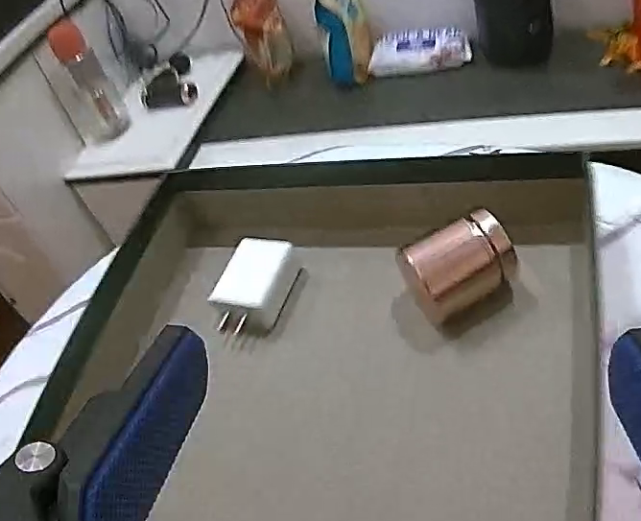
Prompt: I need to know which of the surface at (354, 115) and the surface at (506, 499) is farther from the camera.
Response: surface at (354, 115)

Prompt: Estimate how far from the lens the surface at (368, 511) is. Measure in mm.
Response: 262

Prompt: how far away is the surface at (440, 195) from the camera in this shot
Measure in mm.
Response: 344

Prompt: Can you tell me which is farther away, the surface at (281, 206) or the surface at (387, 400)?
Response: surface at (281, 206)

Prompt: Along the viewing direction, how far away is the surface at (448, 260)? Measure in mm.
Response: 295

